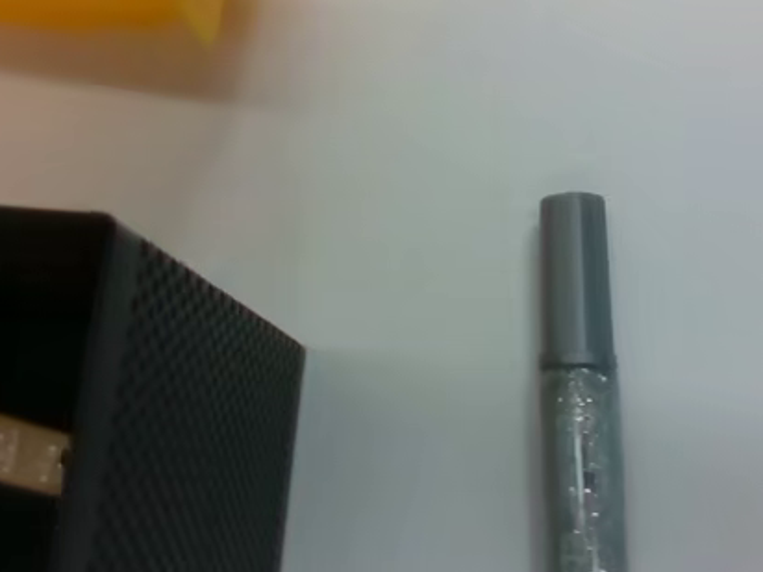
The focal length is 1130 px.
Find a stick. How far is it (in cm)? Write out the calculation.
Position in the image: (584, 458)
Edges: (543, 465), (622, 461)
Size in the image = √((622 - 543)² + (465 - 461)²) = 79 px
True size ≈ 1.4 cm
Distance from the camera = focal length · true size / size in the image = 1130 · 1.4 / 79 = 20.0 cm
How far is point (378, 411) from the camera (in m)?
0.218
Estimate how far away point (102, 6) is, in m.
0.218
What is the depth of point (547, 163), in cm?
21.9
